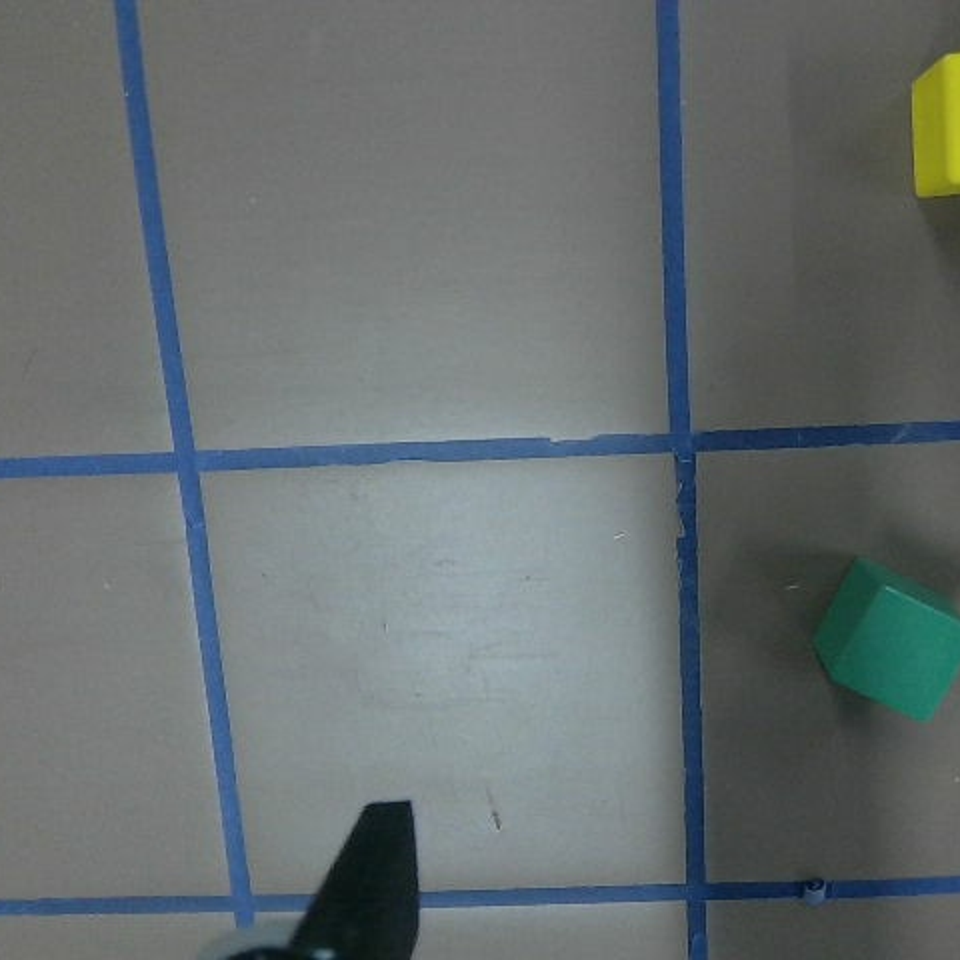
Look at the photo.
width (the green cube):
0.06 m
